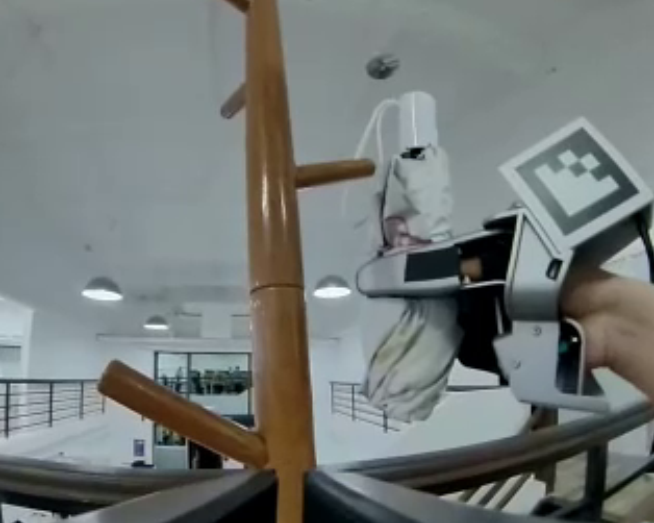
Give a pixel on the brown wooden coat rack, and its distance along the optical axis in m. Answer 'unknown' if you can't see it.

(269,201), 0.20 m

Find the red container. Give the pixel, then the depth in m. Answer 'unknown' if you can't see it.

unknown

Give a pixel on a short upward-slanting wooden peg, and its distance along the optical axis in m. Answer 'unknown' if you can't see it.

(334,171), 0.25 m

